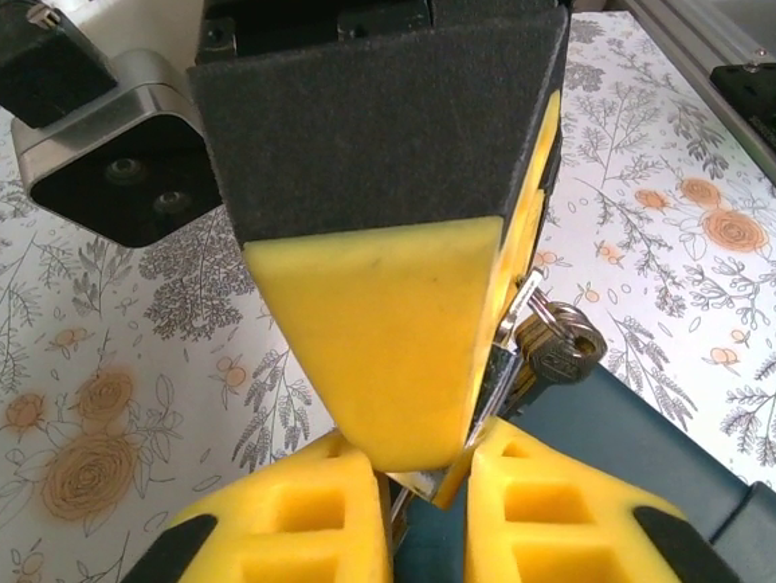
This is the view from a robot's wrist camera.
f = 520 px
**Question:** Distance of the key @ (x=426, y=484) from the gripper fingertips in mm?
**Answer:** 14 millimeters

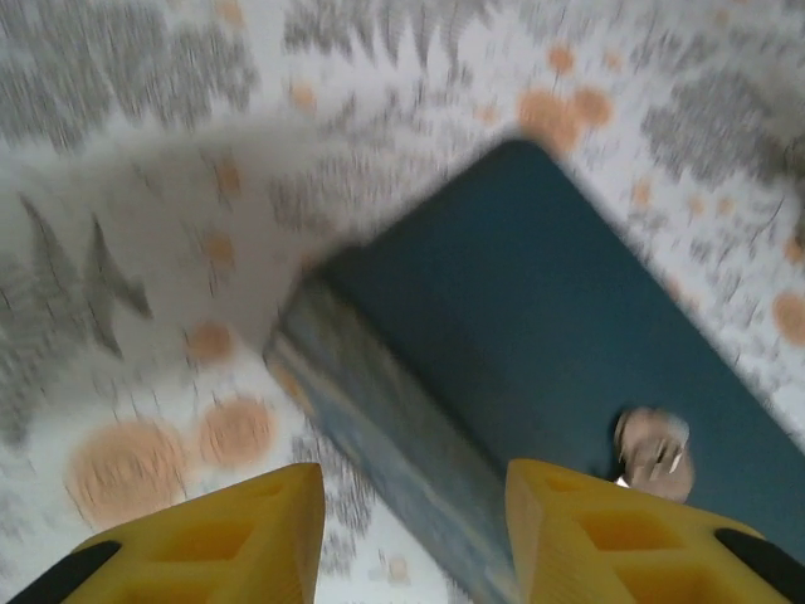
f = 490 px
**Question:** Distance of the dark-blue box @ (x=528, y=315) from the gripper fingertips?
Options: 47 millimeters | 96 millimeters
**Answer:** 47 millimeters

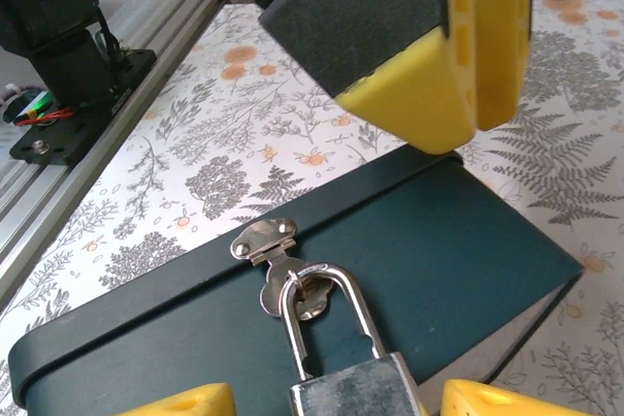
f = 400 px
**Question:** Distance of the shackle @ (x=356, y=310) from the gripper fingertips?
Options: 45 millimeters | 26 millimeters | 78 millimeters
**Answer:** 26 millimeters

